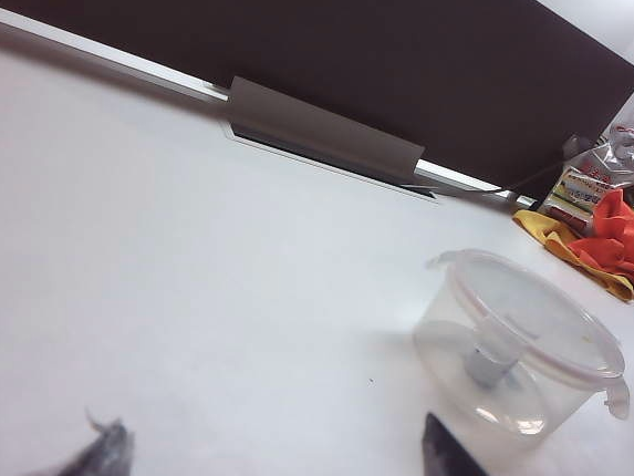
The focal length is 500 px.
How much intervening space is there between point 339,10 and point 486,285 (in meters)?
0.487

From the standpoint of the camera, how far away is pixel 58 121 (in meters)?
0.510

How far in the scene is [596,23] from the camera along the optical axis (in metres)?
2.579

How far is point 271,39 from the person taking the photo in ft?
2.442

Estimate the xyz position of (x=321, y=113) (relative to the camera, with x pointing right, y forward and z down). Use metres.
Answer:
(0.007, 0.813, -0.202)

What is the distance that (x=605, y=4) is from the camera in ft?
8.300

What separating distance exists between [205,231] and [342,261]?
5.83 inches

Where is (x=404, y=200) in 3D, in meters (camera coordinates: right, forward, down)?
(0.138, 0.791, -0.059)

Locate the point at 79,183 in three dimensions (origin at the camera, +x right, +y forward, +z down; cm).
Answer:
(-20.3, 43.4, -4.7)

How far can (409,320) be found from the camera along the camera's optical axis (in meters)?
0.485

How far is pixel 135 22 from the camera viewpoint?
2.247ft

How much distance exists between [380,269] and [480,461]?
230 millimetres

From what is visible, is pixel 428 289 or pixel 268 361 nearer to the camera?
pixel 268 361

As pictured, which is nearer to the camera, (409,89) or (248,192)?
(248,192)

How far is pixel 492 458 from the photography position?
36.9 centimetres

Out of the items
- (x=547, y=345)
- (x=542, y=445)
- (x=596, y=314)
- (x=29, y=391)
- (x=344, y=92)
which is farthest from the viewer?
(x=344, y=92)

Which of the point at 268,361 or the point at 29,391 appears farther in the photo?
the point at 268,361

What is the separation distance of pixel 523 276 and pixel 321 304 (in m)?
0.204

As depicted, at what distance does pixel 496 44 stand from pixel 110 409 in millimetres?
830

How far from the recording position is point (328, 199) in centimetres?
65.1

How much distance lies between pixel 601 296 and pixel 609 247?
13.9 centimetres

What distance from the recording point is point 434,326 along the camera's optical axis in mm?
454

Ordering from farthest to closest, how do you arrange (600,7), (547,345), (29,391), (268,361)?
(600,7) → (547,345) → (268,361) → (29,391)
